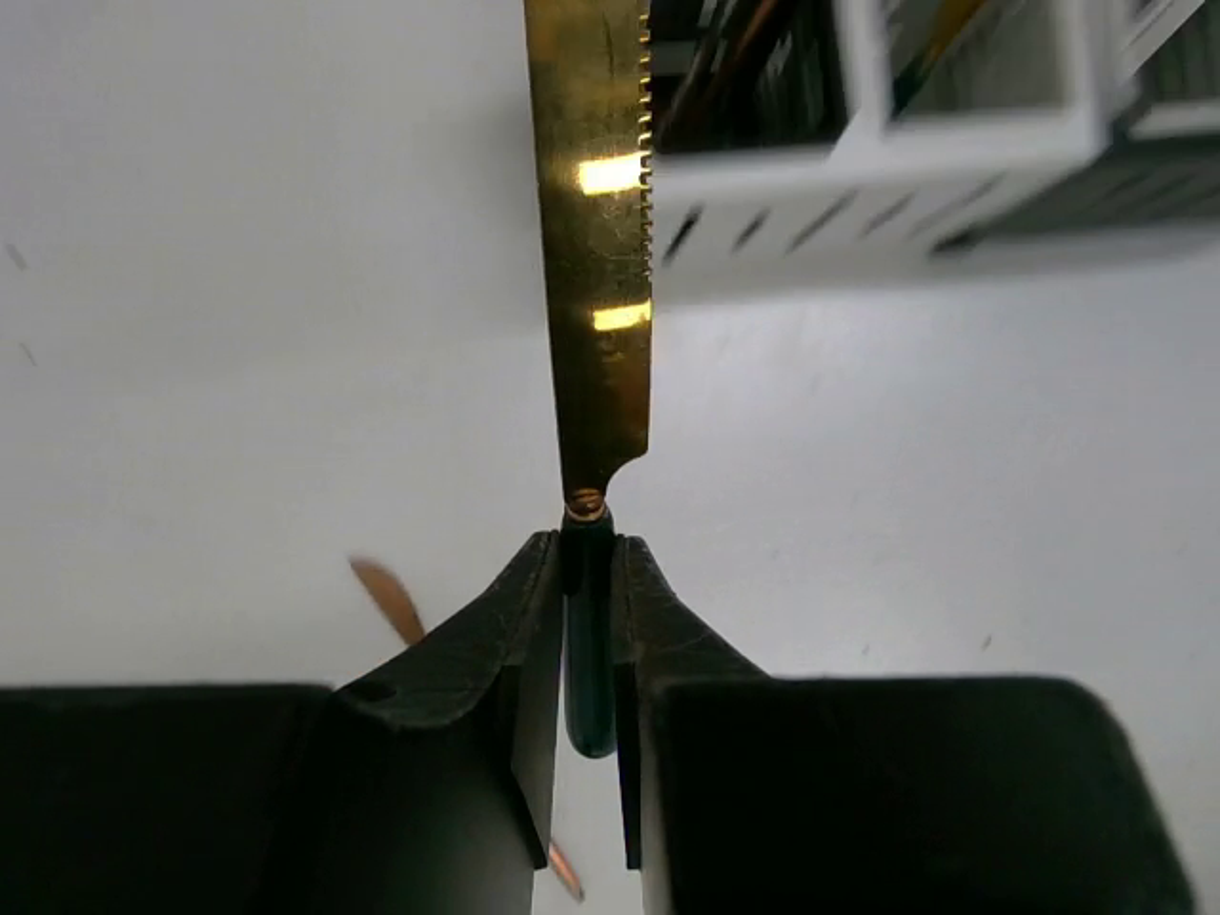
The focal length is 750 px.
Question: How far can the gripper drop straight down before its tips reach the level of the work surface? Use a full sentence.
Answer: To bring its tips level with the work surface, the hand must descend 24.0 cm.

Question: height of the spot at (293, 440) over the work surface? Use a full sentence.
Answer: Relative to the work surface, the height of the spot at (293, 440) is 0.0 cm.

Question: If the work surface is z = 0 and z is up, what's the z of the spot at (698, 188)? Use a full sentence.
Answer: Relative to the work surface, the height of the spot at (698, 188) is 12.7 cm.

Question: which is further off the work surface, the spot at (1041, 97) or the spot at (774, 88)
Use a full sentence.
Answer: Of the spot at (1041, 97) and the spot at (774, 88), the spot at (1041, 97) is higher.

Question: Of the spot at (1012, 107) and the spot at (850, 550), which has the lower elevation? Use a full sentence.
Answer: Of the spot at (1012, 107) and the spot at (850, 550), the spot at (850, 550) is lower.

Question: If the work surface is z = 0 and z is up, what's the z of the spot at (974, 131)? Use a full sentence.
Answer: The spot at (974, 131) is 12.9 cm above the work surface.

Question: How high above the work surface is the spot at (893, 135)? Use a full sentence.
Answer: Measured up from the work surface, the spot at (893, 135) is at 12.9 cm.

